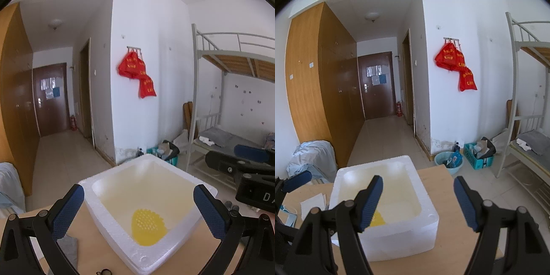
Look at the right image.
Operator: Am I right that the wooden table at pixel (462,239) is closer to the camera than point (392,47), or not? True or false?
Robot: True
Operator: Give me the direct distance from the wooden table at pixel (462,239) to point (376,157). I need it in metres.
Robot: About 1.866 metres
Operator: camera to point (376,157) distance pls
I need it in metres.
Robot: About 1.959 metres
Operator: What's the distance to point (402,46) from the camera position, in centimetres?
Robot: About 233.1 centimetres
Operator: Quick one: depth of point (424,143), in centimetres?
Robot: About 193.6 centimetres
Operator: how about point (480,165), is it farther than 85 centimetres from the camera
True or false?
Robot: True
